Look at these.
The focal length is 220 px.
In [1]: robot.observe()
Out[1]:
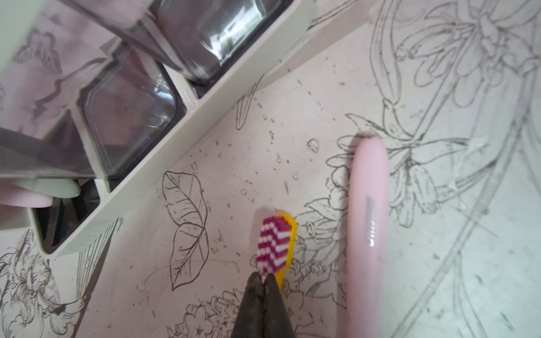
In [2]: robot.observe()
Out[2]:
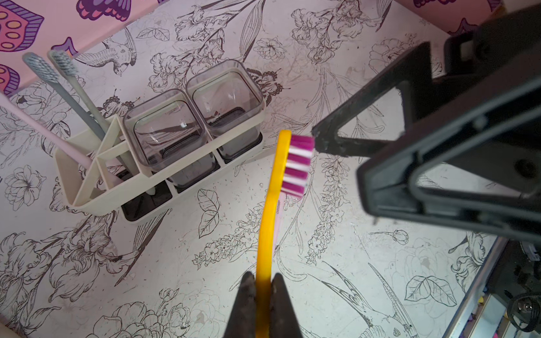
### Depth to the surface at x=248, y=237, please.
I'd say 0.310 m.

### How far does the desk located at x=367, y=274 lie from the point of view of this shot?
0.303 m, roughly.

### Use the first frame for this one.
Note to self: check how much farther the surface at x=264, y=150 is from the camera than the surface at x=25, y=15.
The surface at x=264, y=150 is 0.072 m farther back.

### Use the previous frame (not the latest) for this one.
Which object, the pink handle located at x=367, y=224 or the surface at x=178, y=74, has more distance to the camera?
The surface at x=178, y=74 is the farther one.

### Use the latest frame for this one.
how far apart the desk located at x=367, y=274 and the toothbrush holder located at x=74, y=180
The distance is about 0.364 m.

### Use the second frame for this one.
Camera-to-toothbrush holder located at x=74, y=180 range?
Roughly 0.217 m from the viewpoint.

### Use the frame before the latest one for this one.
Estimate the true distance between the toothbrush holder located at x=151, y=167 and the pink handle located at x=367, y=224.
I get 0.116 m.

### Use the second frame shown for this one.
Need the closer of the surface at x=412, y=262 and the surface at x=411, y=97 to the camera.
The surface at x=411, y=97 is closer.

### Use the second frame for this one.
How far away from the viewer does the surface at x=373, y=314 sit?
It's 0.289 m away.

